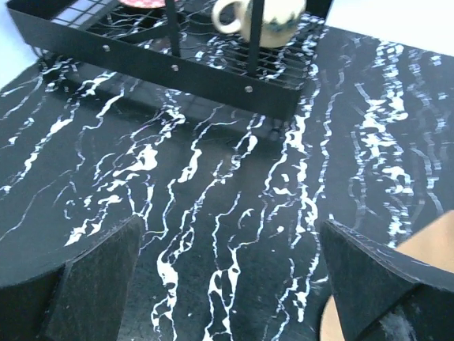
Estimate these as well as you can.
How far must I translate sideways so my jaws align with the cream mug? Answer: Right 6.4 cm.
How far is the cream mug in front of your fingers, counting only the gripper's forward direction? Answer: 36.9 cm.
